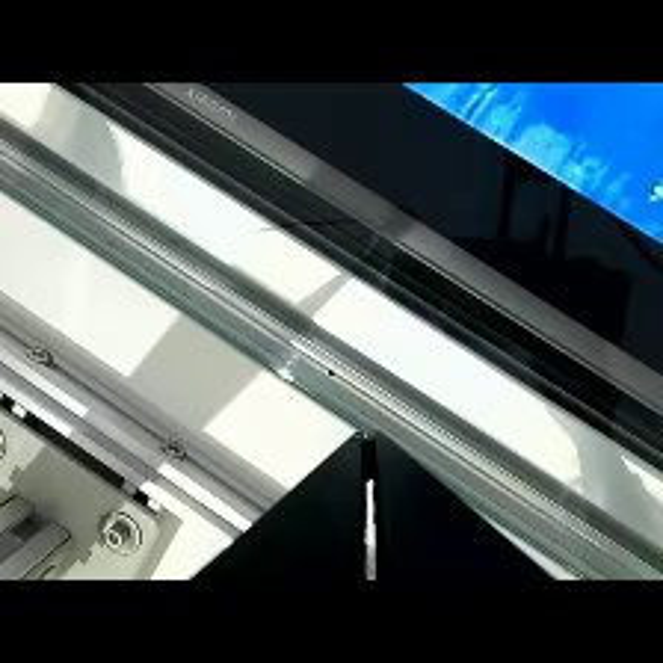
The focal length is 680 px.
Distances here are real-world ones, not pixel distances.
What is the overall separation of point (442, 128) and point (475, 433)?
0.12 m

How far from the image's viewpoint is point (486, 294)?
26.8cm

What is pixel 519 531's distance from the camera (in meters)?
0.29

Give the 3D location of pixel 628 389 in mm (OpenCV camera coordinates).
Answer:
(132, 8, 265)

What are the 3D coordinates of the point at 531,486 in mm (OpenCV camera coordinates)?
(101, 50, 284)

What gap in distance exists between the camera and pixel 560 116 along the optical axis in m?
0.24

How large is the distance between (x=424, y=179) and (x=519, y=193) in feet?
0.12

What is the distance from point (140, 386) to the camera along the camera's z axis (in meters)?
0.31

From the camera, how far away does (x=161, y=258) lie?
29.5 centimetres

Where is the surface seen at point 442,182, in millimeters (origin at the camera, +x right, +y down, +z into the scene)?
(59, -72, 260)

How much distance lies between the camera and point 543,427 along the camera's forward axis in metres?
0.28

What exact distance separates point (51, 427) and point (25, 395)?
19mm

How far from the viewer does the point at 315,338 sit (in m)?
0.29

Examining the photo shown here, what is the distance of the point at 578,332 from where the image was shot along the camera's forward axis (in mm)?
264

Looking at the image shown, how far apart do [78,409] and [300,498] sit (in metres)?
0.20

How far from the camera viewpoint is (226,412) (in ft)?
1.00

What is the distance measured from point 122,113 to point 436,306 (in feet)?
0.50

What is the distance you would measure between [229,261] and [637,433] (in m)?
0.18
